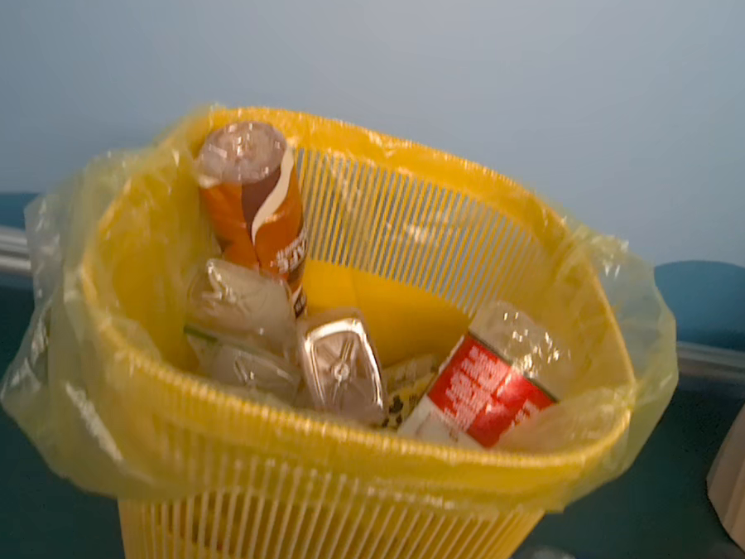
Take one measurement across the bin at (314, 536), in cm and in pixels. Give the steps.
Actual span ≈ 25.9 cm
Edge pixels: (117, 496), (600, 236)
Apparent span = sqrt((600 - 117)^2 + (496 - 236)^2) = 549 px
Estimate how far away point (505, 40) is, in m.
0.476
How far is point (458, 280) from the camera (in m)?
0.397
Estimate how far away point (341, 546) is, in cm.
22.5
